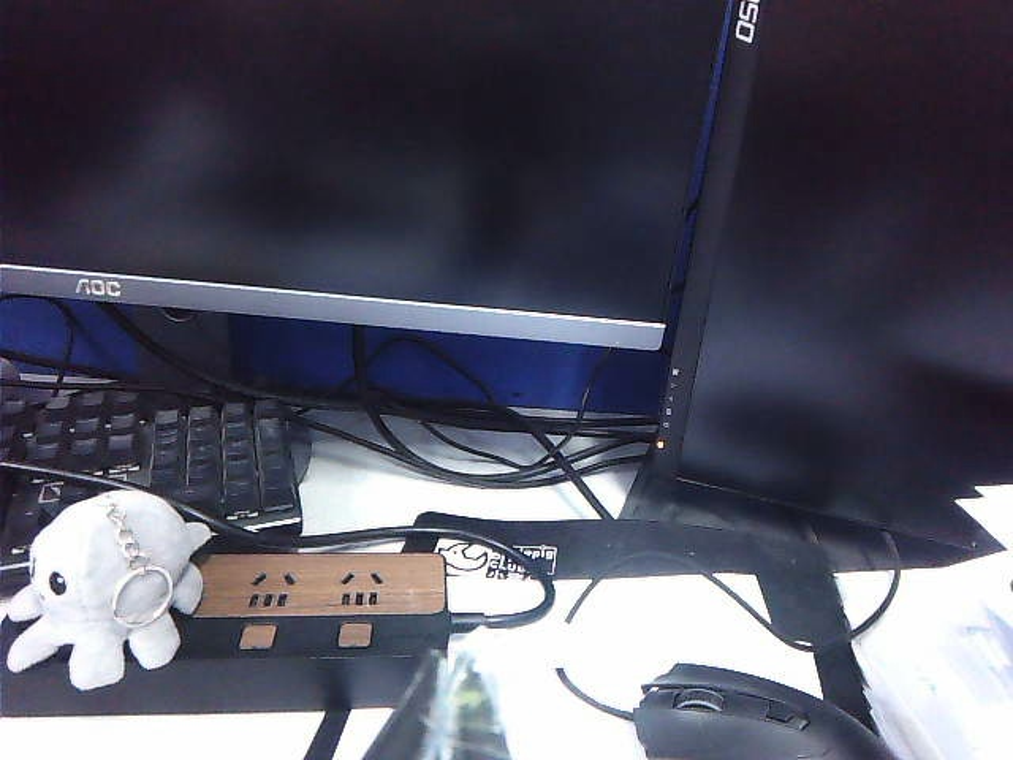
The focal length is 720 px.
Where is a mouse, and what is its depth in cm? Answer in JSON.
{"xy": [698, 713], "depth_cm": 30.9}
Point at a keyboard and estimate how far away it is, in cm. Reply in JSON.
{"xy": [230, 459], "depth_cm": 41.6}
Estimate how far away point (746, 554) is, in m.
0.432
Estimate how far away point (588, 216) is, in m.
0.380
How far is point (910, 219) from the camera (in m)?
0.363
